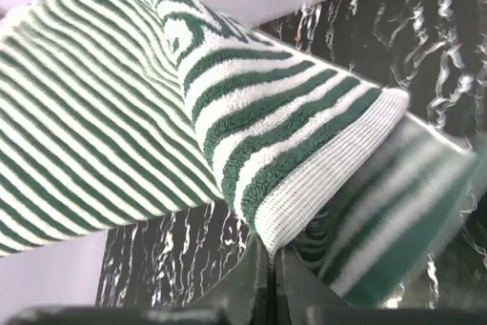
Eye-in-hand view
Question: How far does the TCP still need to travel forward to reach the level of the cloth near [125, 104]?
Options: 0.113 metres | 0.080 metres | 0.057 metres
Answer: 0.113 metres

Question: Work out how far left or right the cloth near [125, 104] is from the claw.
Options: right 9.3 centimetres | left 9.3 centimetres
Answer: left 9.3 centimetres

